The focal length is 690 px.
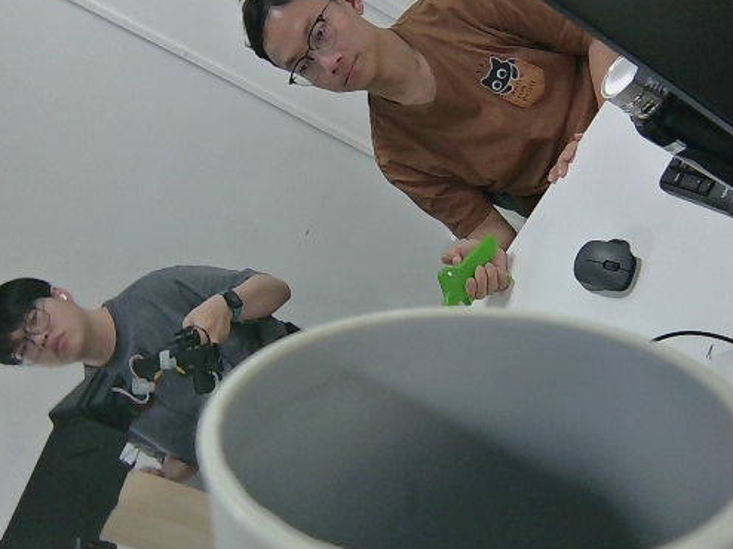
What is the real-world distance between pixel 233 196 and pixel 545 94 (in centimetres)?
133.4

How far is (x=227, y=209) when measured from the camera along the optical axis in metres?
2.349

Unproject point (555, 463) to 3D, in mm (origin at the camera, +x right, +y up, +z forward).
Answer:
(40, -40, 144)

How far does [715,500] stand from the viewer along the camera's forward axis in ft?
0.374

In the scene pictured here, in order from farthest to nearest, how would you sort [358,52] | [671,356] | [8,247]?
[8,247], [358,52], [671,356]

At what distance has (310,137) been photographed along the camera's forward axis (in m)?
2.282

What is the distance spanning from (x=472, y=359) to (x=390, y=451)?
27mm

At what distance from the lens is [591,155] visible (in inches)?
40.38

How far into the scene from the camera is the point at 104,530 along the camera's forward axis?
1266 millimetres

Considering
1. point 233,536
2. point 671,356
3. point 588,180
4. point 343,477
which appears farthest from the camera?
point 588,180

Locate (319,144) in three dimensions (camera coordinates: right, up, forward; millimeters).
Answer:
(-156, 435, 2294)

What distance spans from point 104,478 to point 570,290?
2.764 feet

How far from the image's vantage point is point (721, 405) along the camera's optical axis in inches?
4.54

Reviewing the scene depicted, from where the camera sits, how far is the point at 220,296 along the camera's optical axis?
1616mm

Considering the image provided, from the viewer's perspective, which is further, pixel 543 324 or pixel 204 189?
pixel 204 189

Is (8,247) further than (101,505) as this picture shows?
Yes

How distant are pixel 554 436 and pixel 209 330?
141.7 centimetres

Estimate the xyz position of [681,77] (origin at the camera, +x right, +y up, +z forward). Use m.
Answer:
(0.193, 0.120, 0.407)

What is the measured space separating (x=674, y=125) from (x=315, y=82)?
31.46 inches

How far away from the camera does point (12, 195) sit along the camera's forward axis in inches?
88.45

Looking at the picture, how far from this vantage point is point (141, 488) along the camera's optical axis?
1291 mm

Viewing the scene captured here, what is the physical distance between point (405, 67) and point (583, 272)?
1.985 ft

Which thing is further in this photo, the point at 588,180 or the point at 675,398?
the point at 588,180
